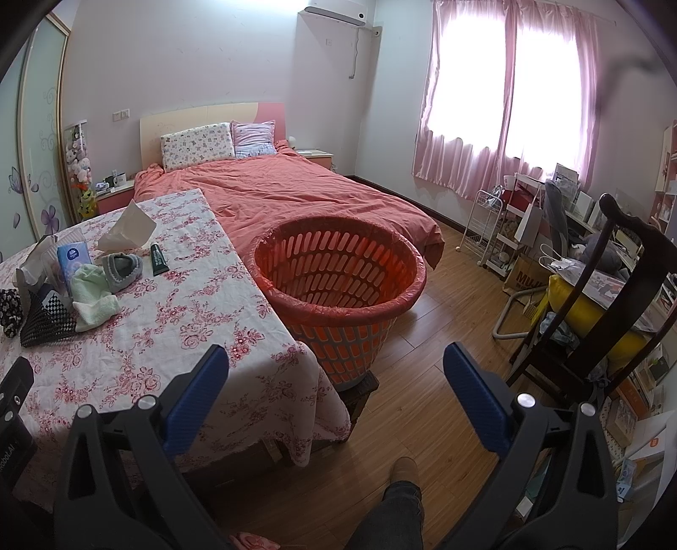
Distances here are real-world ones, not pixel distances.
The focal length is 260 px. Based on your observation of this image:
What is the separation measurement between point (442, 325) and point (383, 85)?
284.6cm

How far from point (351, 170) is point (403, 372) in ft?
9.661

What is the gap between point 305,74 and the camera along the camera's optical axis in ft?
7.343

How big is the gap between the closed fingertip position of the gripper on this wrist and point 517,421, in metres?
0.092

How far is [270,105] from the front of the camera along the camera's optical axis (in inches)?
87.28

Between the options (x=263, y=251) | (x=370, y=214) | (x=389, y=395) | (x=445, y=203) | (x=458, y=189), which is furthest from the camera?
(x=445, y=203)

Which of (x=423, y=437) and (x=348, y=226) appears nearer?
(x=348, y=226)

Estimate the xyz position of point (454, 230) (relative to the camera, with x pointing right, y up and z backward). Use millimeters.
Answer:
(1182, 461, -2412)

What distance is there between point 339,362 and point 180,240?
324 millimetres

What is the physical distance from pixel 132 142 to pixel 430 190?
10.025 feet

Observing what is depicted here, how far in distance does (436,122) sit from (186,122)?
7.959ft

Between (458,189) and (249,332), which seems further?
(458,189)

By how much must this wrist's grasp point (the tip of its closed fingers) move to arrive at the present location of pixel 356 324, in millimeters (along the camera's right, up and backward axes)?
(21, -18, -166)

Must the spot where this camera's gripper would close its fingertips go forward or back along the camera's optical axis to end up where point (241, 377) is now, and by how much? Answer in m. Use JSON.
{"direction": "forward", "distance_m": 0.075}

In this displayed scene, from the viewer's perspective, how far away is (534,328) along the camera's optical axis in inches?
37.43

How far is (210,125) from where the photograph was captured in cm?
188.1

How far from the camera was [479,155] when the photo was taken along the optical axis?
6.220 ft

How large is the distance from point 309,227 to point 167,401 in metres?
0.460

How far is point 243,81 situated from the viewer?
1.941m

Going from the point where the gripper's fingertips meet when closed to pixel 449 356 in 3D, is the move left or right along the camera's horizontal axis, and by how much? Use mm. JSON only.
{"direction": "right", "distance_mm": 46}

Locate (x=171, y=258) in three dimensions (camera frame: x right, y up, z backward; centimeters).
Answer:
(-24.4, 2.6, -32.8)

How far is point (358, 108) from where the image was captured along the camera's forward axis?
9.366ft

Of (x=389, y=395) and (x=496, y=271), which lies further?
(x=496, y=271)

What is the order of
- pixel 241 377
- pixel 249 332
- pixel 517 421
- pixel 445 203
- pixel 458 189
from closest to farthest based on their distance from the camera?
1. pixel 517 421
2. pixel 241 377
3. pixel 249 332
4. pixel 458 189
5. pixel 445 203

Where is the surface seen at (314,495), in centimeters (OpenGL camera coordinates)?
(-7.3, -71.5, -62.3)

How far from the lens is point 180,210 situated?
47.4 cm

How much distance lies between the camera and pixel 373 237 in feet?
1.642
